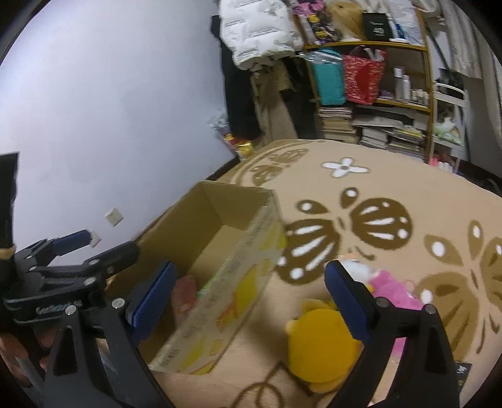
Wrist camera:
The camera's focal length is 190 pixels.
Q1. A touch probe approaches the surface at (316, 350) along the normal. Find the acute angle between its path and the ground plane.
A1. 84°

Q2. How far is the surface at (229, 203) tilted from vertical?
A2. 3°

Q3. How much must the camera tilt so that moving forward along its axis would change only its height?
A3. 51°

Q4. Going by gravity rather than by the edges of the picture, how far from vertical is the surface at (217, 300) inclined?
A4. 2°

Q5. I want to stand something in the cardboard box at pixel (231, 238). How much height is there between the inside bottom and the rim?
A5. 10.8 cm

